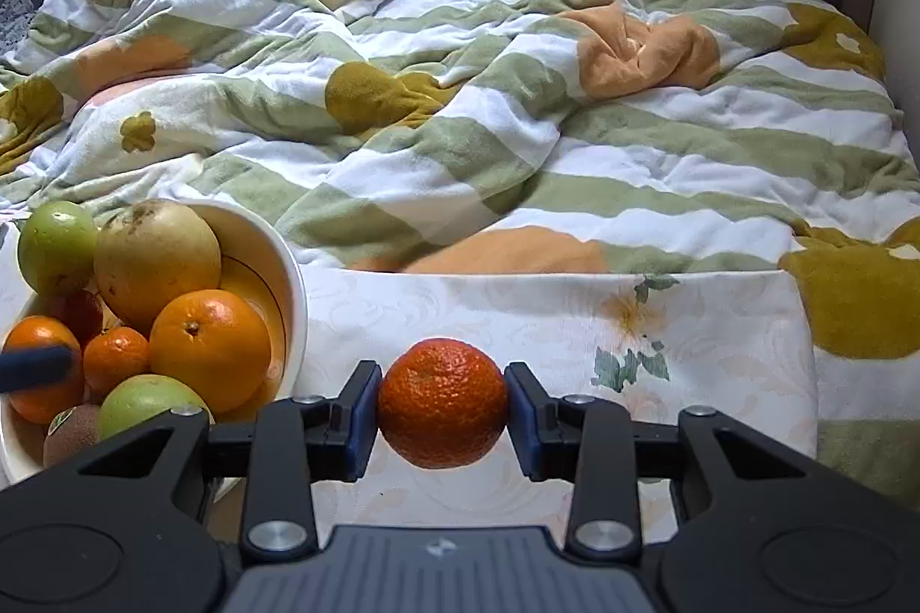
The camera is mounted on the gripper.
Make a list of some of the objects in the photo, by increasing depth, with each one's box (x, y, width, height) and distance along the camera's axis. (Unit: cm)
- orange fruit: [378, 338, 130, 130]; 12.1 cm
- green apple: [98, 374, 114, 66]; 18.0 cm
- brown kiwi: [42, 403, 57, 65]; 19.8 cm
- orange fruit: [83, 326, 66, 69]; 21.6 cm
- orange fruit: [149, 289, 122, 125]; 21.8 cm
- orange fruit: [3, 315, 81, 110]; 21.9 cm
- green apple: [17, 201, 81, 94]; 24.3 cm

